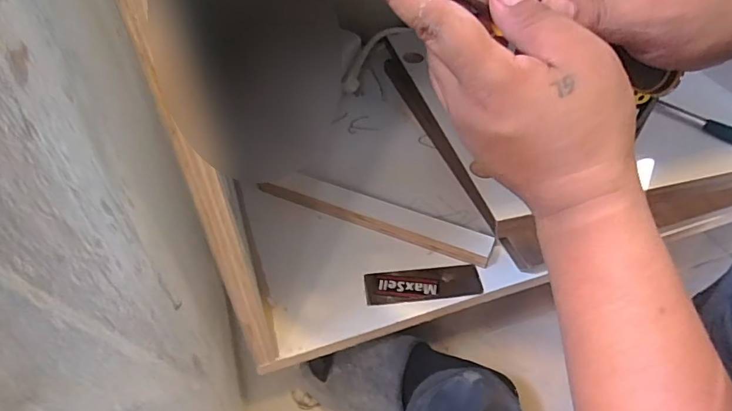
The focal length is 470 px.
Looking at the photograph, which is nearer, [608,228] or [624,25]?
[608,228]

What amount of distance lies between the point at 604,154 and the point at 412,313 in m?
0.347

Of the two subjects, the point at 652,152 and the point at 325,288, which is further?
the point at 652,152

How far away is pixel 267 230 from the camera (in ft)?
1.993

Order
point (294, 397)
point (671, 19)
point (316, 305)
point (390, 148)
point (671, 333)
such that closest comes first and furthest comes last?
point (671, 333), point (671, 19), point (316, 305), point (294, 397), point (390, 148)

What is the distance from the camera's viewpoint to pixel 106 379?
53.4cm

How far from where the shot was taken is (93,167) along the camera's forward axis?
0.228 metres

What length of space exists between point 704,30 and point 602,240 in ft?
0.397

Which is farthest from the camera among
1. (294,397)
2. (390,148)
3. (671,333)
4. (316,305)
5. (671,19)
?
(390,148)

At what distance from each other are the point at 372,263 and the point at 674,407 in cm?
39.4

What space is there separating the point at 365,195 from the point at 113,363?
1.153 ft

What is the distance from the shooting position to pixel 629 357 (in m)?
0.205

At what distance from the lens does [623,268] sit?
212 mm

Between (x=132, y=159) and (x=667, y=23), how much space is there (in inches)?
12.06

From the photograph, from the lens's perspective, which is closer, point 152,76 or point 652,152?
point 152,76

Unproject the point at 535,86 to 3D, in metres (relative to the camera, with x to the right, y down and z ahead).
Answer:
(0.074, -0.052, 0.207)

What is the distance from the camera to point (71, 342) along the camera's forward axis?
1.681 ft

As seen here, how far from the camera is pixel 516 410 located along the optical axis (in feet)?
1.687

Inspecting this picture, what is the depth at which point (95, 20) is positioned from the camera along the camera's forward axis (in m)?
0.249

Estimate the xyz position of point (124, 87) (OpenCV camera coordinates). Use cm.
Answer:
(-14.2, -6.9, 27.8)

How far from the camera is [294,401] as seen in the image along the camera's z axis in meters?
0.592

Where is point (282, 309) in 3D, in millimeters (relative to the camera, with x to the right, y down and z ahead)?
(-93, 115, 523)

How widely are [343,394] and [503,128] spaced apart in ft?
1.423
